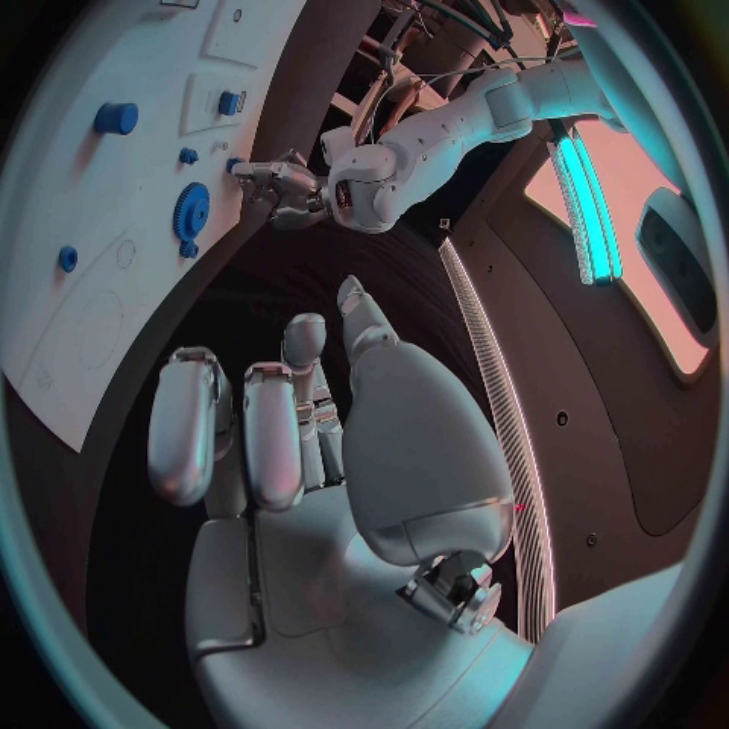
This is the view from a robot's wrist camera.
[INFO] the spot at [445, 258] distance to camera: 2.6 m
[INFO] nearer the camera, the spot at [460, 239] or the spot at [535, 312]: The spot at [535, 312]
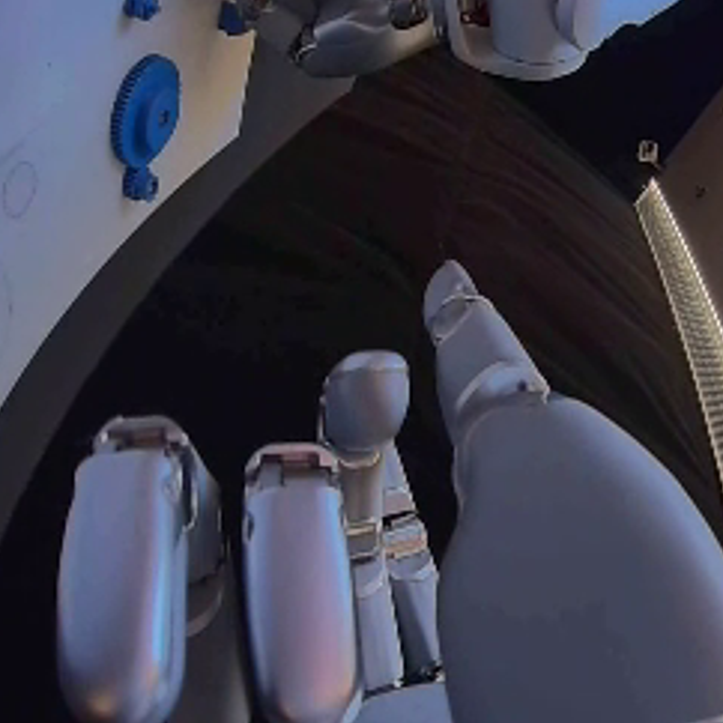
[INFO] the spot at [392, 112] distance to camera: 1.6 m
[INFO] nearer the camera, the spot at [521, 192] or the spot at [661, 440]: The spot at [661, 440]
